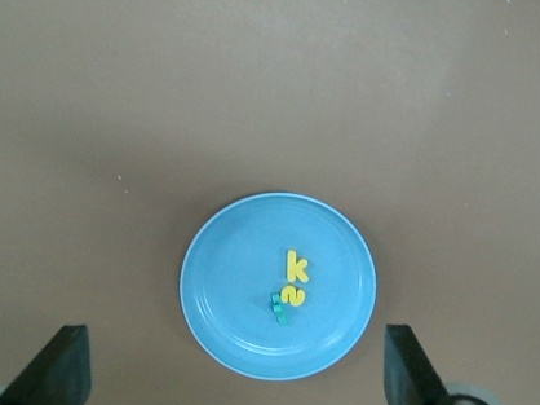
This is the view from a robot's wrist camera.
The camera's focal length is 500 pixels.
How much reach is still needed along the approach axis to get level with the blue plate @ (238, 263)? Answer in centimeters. 34.9 cm
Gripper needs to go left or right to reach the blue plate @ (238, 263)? left
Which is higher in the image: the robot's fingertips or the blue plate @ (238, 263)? the blue plate @ (238, 263)
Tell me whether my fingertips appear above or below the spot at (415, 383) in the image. above
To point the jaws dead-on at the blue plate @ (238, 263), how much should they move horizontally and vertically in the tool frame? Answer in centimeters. left: 2.3 cm and down: 8.9 cm
